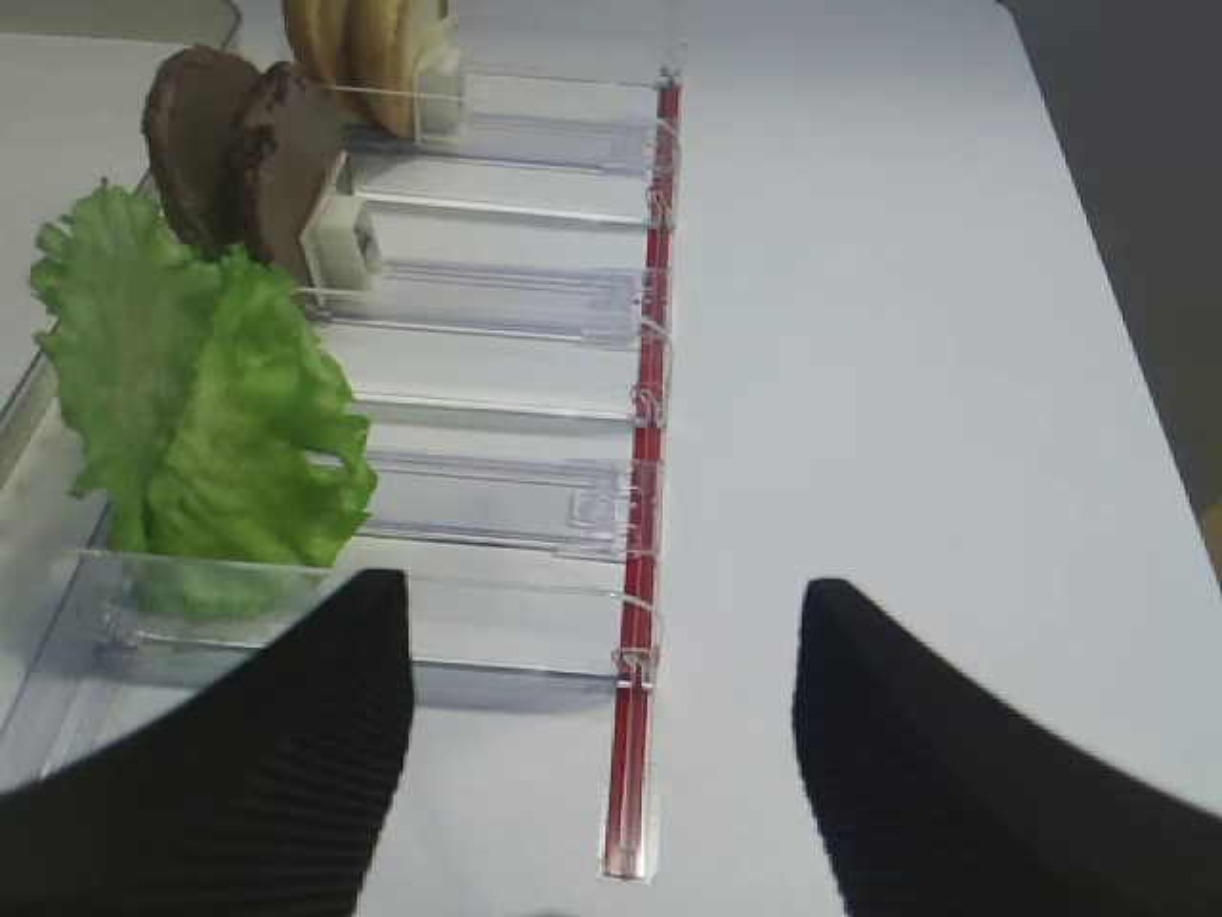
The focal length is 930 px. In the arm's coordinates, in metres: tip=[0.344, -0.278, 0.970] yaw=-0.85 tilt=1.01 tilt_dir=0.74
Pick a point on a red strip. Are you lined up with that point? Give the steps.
Red strip: at (625, 860)
Spot straight below the gripper: (626, 888)
Error right in the image ≈ 0.000 m
Error up in the image ≈ 0.008 m
Image right, in the arm's axes = (cos(yaw), sin(yaw)) = (cos(-0.85), sin(-0.85)) = (0.660, -0.751)
Image up, in the arm's axes = (-sin(yaw), cos(yaw)) = (0.751, 0.660)
Move = error right × image right + error up × image up = 0.000 × (0.660, -0.751) + 0.008 × (0.751, 0.660) = (0.006, 0.005) m
Target = tip + move = (0.344, -0.278) + (0.006, 0.005) = (0.350, -0.273) m
Length of the move = √(0.006² + 0.005²) = 0.008 m
Lined up (within 0.02 m)? 0.008 < 0.02, so yes
